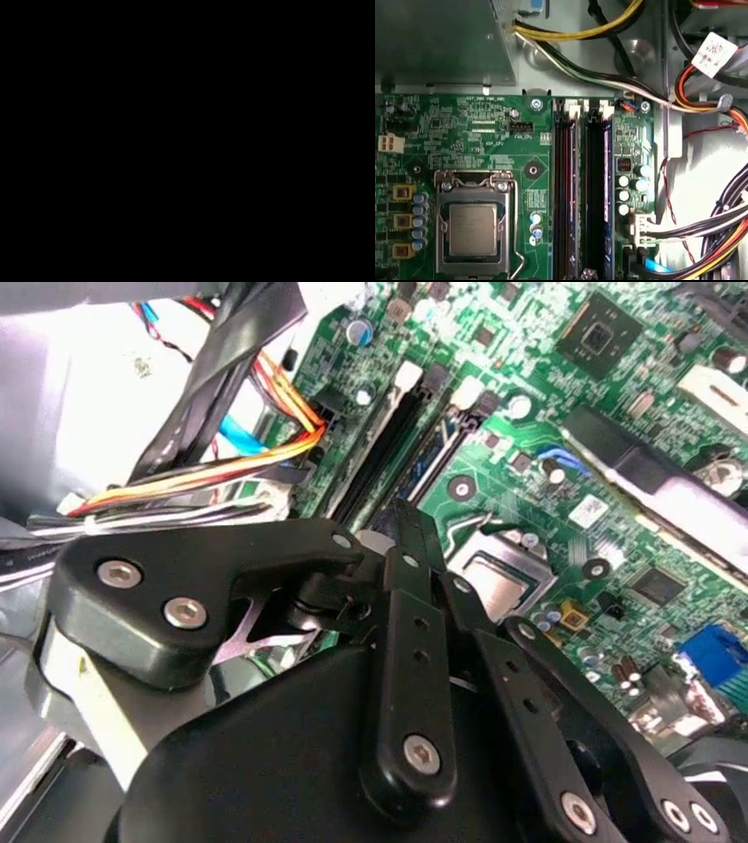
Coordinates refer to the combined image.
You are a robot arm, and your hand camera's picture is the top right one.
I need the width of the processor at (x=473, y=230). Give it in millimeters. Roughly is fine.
30 mm
